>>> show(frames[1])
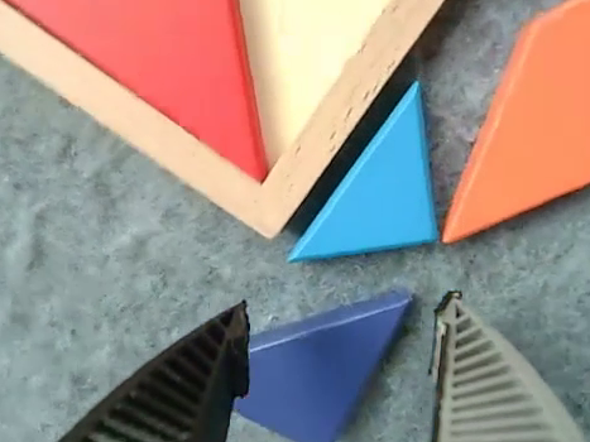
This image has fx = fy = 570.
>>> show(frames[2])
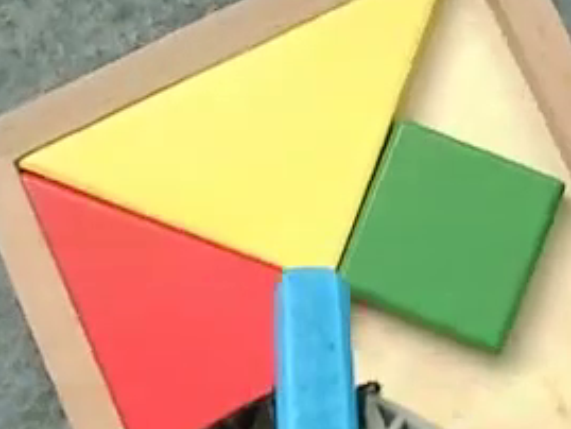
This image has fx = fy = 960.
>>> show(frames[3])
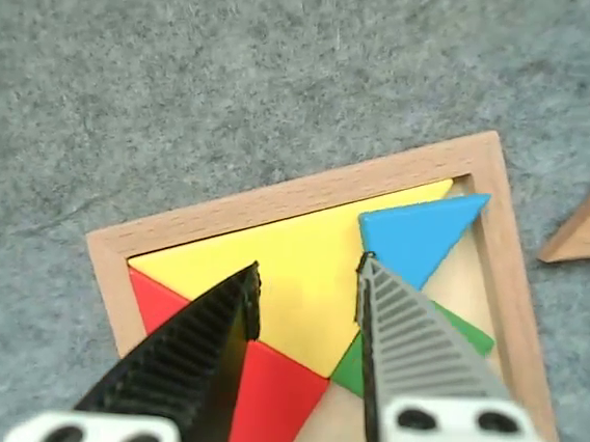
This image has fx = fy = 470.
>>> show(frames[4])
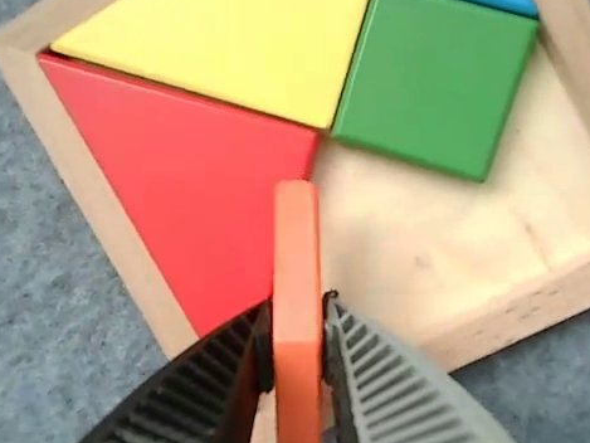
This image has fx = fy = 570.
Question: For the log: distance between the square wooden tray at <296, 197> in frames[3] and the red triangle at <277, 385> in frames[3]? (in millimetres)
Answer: ~56 mm

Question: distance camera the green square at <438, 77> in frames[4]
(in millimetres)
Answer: ~121 mm

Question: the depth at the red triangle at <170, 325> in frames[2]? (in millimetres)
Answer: ~190 mm

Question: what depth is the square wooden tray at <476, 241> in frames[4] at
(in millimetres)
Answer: ~132 mm

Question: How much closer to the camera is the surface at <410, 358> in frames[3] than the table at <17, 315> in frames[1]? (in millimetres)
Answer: 64 mm

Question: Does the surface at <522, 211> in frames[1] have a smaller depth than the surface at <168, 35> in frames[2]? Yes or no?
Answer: Yes

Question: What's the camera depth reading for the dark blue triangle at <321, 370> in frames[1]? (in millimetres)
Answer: ~135 mm

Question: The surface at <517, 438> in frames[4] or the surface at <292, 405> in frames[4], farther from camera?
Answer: The surface at <517, 438> in frames[4]

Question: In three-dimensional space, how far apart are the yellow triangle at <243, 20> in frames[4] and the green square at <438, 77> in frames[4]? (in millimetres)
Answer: ~44 mm

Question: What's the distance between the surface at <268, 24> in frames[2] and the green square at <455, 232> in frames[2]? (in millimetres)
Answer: ~56 mm

